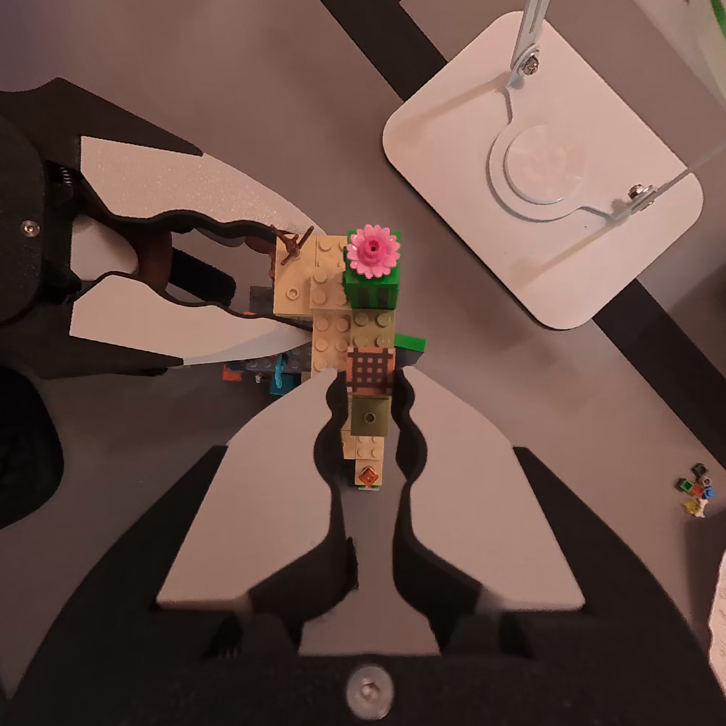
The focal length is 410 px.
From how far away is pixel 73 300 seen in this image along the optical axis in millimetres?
161

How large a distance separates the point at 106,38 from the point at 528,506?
48.2 cm

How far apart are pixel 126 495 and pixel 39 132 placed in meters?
0.266

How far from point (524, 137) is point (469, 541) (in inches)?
13.88

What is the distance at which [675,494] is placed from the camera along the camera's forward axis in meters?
0.308

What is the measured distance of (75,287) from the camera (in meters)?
0.165

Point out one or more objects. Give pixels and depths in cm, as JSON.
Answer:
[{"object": "small brown grid-topped block", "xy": [370, 368], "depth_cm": 13.4}]

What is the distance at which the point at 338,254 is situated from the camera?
0.167m

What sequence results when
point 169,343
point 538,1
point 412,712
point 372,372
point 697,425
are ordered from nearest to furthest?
point 412,712 < point 372,372 < point 169,343 < point 538,1 < point 697,425

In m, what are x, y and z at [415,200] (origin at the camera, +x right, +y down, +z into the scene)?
(0.043, -0.128, 0.347)

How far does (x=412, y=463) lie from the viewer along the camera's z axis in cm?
9.7

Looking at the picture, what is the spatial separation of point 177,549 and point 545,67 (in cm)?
42.5

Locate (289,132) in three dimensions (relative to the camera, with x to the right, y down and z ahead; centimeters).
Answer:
(-5.9, -18.4, 35.8)

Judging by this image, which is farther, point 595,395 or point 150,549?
point 595,395

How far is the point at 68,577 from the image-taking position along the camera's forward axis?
31.7 cm

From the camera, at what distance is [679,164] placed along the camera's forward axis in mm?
338

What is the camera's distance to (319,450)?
0.094 m

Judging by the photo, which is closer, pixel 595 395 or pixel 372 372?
pixel 372 372
